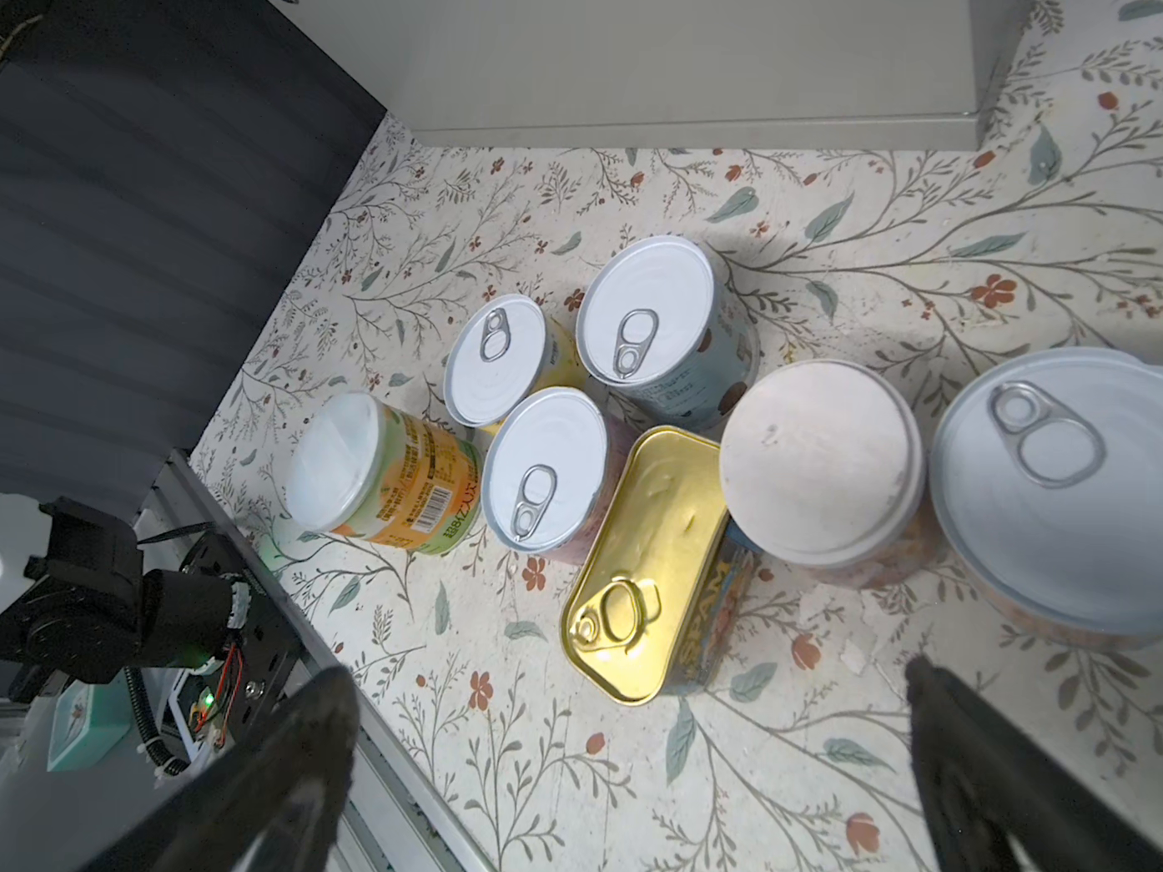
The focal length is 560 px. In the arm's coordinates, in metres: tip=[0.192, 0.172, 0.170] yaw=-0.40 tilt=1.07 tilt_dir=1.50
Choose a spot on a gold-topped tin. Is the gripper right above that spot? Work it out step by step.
Gold-topped tin: at (658, 559)
Where the gripper would land: (844, 703)
Gap right in the picture ≈ -0.055 m
Gap up in the picture ≈ 0.050 m
Picture right, in the arm's axes = (cos(yaw), sin(yaw)) = (cos(-0.40), sin(-0.40)) = (0.921, -0.389)
Picture up, in the arm's axes = (-sin(yaw), cos(yaw)) = (0.389, 0.921)
Move = gap right × picture right + gap up × picture up = -0.055 × (0.921, -0.389) + 0.050 × (0.389, 0.921) = (-0.031, 0.067) m
Target = tip + move = (0.192, 0.172) + (-0.031, 0.067) = (0.161, 0.239) m
Distance to move = √((-0.031)² + 0.067²) = 0.074 m
Lined up (within 0.02 m)? 0.074 ≥ 0.02, so no
